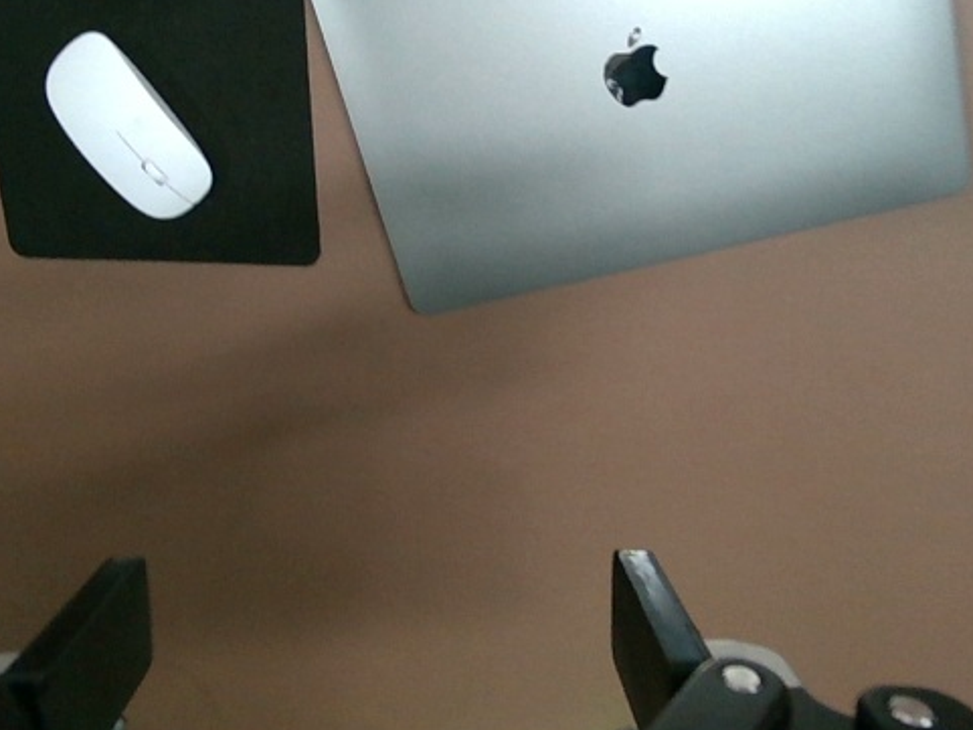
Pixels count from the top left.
(1) How far is the laptop at (660, 45) displaced sideways from the gripper fingers? Answer in a sentence.
Solution: The lateral shift required before the jaws line up with the laptop at (660, 45) is 12.5 cm to the right.
(2) how far ahead of the gripper tips is the laptop at (660, 45) along its axis
Answer in a sentence.
Solution: The forward offset of the laptop at (660, 45) from the gripper's fingertips along the gripper's pointing direction is 24.9 cm.
